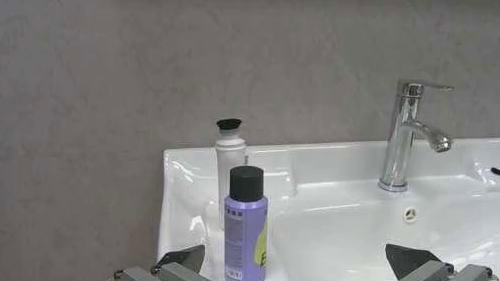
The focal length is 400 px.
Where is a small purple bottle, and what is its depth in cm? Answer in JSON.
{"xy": [246, 202], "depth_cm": 38.5}
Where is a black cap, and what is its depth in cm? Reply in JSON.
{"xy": [246, 177], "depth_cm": 37.9}
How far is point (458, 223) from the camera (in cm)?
67.2
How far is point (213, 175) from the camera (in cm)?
64.2
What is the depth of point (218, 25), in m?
0.619
